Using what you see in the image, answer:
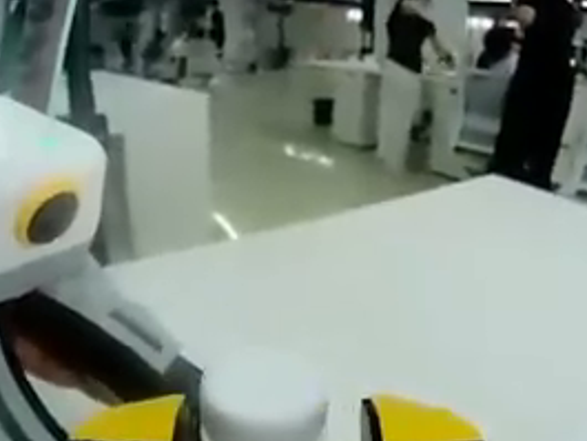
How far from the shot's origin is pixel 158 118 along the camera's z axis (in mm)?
1814

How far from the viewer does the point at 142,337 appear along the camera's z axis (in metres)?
0.184

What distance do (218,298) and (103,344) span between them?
0.296 meters

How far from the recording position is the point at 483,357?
1.246 ft

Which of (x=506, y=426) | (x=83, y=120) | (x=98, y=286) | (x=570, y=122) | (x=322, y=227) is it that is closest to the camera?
(x=98, y=286)

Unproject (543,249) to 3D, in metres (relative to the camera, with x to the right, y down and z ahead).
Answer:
(0.349, 0.045, 0.589)

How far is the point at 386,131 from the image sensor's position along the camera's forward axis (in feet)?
11.584

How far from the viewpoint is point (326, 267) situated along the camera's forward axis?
542mm

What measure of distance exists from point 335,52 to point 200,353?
5.070 metres

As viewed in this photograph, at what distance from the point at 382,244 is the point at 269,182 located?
2717 millimetres

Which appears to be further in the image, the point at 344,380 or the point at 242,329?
the point at 242,329

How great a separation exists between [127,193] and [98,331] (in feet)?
5.685

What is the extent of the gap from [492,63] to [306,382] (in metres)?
2.893

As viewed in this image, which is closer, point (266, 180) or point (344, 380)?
point (344, 380)

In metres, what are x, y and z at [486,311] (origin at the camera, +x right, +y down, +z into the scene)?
(0.199, 0.095, 0.450)

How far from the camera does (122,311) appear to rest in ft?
0.615

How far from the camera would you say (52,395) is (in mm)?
312

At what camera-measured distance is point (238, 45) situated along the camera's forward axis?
4.860 m

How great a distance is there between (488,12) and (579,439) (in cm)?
536.5

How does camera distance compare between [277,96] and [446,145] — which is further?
[277,96]

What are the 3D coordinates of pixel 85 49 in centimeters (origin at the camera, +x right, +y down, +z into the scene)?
(-26.6, -21.7, 53.0)

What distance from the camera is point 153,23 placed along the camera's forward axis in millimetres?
4555

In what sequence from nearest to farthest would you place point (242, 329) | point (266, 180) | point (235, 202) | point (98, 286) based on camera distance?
1. point (98, 286)
2. point (242, 329)
3. point (235, 202)
4. point (266, 180)
